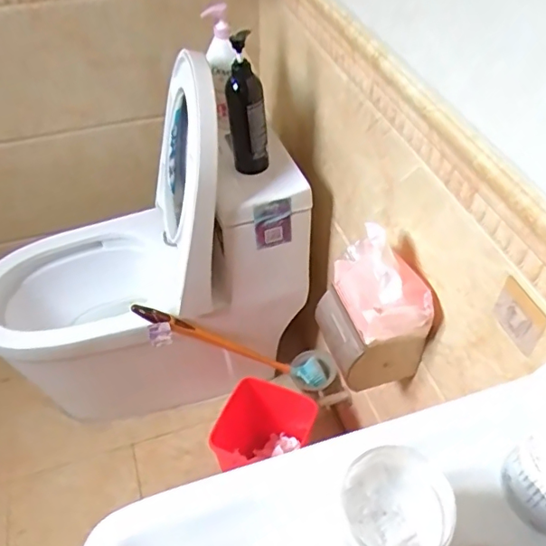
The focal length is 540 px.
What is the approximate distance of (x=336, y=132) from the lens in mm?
942

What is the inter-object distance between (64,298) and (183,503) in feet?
2.79

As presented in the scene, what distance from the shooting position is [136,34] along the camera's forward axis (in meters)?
1.00

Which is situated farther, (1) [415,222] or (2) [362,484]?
(1) [415,222]

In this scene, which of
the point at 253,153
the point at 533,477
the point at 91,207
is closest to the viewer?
the point at 533,477

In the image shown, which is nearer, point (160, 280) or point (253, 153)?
point (253, 153)

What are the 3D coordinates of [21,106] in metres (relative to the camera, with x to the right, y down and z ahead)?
(-0.478, -0.317, 1.022)

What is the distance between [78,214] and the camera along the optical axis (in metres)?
1.42

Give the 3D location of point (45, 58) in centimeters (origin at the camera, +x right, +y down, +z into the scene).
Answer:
(-39.6, -37.4, 93.7)

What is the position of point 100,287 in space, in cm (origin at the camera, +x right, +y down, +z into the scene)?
(-38.5, 3.3, 120.5)

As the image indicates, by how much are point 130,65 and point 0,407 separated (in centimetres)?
87.2

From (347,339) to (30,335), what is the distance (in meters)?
0.63

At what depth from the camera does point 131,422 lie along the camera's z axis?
132.4 cm

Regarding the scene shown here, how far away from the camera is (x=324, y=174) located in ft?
3.42

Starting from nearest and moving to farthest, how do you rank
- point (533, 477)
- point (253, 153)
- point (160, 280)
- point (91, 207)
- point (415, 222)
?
point (533, 477)
point (415, 222)
point (253, 153)
point (160, 280)
point (91, 207)

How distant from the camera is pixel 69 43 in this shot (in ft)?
3.11

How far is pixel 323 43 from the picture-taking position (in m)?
0.90

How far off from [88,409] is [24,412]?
0.498 feet

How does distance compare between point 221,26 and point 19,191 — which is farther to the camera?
point 19,191

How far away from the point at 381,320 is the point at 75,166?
2.743 feet

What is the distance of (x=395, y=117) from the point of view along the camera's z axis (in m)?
0.74

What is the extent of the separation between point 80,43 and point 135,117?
18.6cm

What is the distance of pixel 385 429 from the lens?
1.650ft
